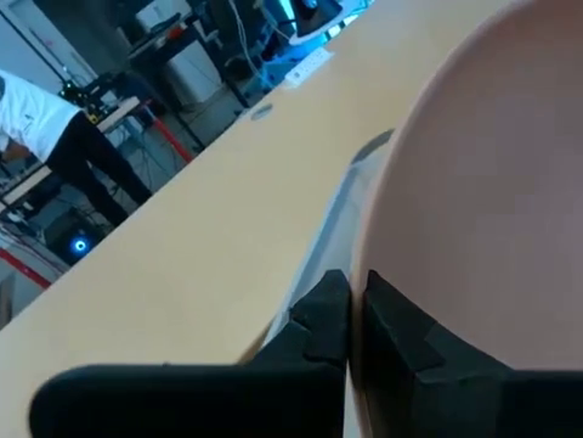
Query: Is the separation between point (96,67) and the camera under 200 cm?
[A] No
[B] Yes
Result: A
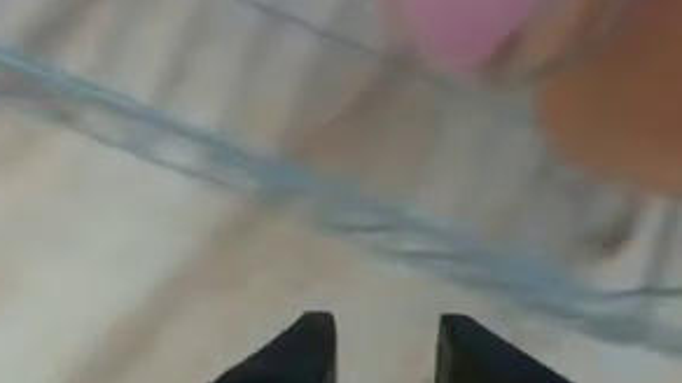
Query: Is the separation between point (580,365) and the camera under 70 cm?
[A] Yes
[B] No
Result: A
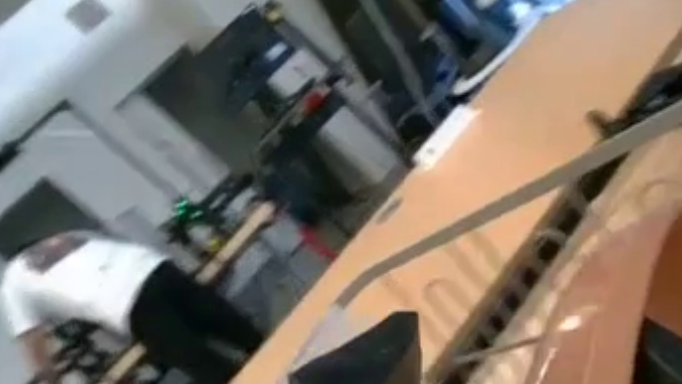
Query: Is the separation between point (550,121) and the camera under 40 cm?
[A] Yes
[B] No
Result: B
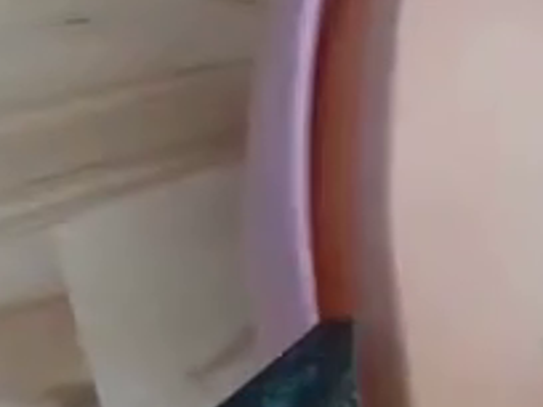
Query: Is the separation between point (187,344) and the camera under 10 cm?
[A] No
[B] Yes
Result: A
